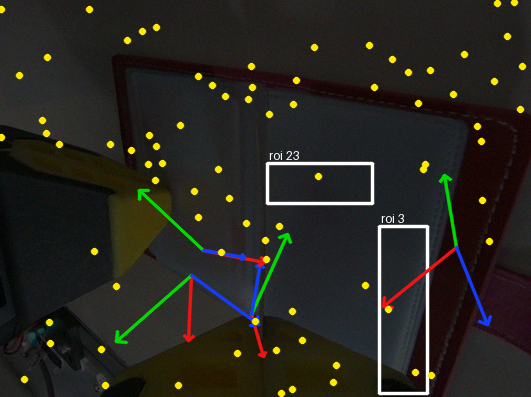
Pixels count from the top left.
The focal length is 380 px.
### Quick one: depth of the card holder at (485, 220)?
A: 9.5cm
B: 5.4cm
A

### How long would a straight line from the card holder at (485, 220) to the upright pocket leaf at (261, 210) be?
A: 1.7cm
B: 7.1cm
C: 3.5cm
B

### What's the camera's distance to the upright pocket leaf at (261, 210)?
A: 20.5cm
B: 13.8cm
B

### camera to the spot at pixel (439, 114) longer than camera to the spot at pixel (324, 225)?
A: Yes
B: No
B

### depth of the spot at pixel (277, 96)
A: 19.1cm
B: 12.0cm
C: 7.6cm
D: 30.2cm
B

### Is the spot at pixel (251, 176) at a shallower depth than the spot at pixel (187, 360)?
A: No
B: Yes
A

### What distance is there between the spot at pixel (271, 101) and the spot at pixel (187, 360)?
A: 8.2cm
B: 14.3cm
A

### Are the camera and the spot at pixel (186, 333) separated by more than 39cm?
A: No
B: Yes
A

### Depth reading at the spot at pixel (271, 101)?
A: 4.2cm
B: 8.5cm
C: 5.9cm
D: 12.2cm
D

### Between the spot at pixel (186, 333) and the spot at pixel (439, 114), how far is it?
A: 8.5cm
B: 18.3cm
B

